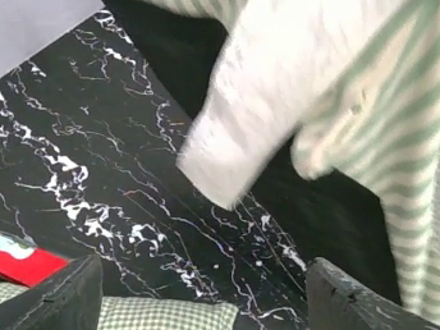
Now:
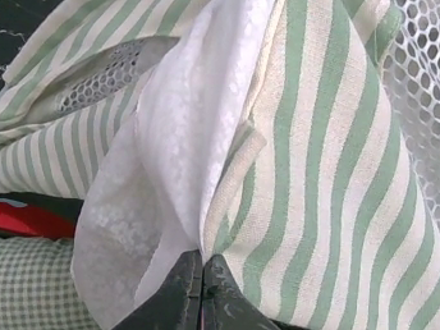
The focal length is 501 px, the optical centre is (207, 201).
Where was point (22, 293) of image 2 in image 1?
out of view
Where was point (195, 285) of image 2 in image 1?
on the gripper
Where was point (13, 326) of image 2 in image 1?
out of view
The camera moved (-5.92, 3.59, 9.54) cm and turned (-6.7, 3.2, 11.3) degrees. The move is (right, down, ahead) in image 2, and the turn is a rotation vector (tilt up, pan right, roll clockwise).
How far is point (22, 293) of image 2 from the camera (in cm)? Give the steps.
In image 1: out of view, so can't triangulate
Depth ~ 35.2 cm
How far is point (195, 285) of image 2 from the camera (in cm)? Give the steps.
In image 1: it moves with the camera, so can't triangulate
Depth ~ 11.4 cm
